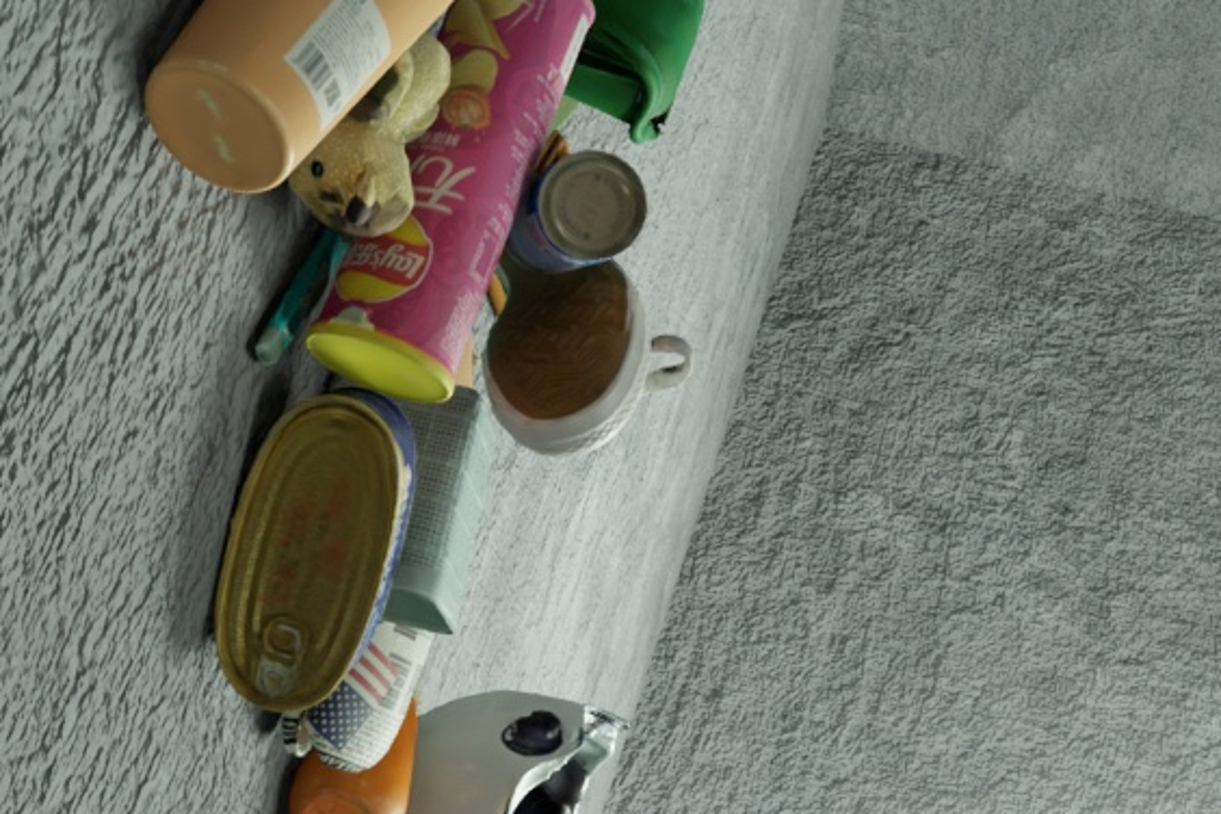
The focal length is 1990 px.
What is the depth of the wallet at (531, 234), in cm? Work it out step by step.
Endpoints: (561, 130), (495, 314)
Real size ≈ 12.8 cm
Size in pixels = √((561 − 495)² + (314 − 130)²) = 195 px
Distance = focal length × real size / size in pixels = 1990 × 12.8 / 195 = 130.6 cm
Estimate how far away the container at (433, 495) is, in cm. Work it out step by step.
Endpoints: (456, 390), (446, 635)
Real size ≈ 12.5 cm
Size in pixels = √((456 − 446)² + (635 − 390)²) = 245 px
Distance = focal length × real size / size in pixels = 1990 × 12.5 / 245 = 101.5 cm
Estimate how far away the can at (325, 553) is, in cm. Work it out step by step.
Endpoints: (352, 391), (269, 713)
Real size ≈ 15.4 cm
Size in pixels = √((352 − 269)² + (713 − 391)²) = 333 px
Distance = focal length × real size / size in pixels = 1990 × 15.4 / 333 = 92.0 cm
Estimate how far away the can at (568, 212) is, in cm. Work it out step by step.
Endpoints: (518, 213), (647, 212)
Real size ≈ 6.5 cm
Size in pixels = √((647 − 518)² + (213 − 212)²) = 129 px
Distance = focal length × real size / size in pixels = 1990 × 6.5 / 129 = 100.3 cm
